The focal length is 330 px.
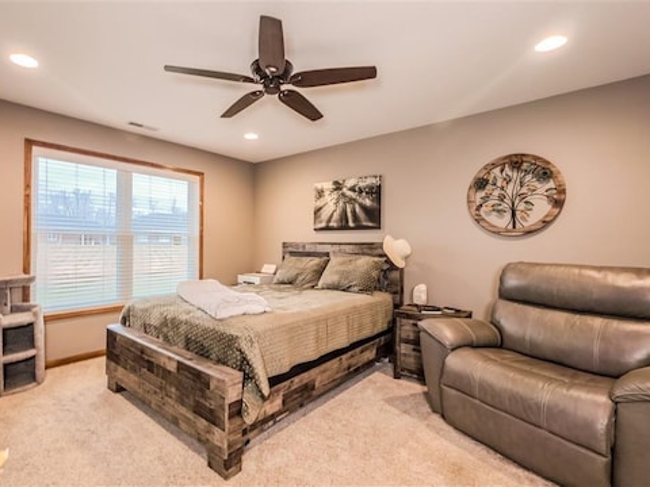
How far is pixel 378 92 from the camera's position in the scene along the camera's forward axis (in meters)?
2.88

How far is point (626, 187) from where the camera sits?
2861 millimetres

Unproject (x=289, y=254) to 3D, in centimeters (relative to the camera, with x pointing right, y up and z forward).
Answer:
(-54, -16, 467)

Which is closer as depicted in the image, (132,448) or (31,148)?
(132,448)

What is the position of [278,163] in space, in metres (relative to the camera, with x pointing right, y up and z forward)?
(-0.74, 1.22, 4.99)

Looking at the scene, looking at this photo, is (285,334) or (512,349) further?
(512,349)

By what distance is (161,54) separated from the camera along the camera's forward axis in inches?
84.6

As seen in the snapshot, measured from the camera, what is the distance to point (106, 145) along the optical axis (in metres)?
3.42

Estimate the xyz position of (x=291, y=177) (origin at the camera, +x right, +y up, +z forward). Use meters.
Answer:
(-0.52, 0.96, 4.82)

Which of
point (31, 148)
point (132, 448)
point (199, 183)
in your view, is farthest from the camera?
point (199, 183)

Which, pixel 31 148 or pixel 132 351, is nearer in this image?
pixel 132 351

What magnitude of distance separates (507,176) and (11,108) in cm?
461

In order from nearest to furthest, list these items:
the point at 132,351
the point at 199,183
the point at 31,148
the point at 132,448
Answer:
the point at 132,448, the point at 132,351, the point at 31,148, the point at 199,183

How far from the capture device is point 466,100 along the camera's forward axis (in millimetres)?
3136

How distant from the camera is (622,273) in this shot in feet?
8.03

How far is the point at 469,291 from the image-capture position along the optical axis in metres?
3.52

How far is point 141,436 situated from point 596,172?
3925 mm

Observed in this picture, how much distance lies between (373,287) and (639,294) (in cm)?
193

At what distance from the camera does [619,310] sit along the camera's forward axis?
2.39 m

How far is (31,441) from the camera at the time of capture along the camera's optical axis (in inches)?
75.0

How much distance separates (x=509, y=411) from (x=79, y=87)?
3857 mm

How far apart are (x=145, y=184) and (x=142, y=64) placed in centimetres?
192

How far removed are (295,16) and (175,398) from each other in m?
2.41
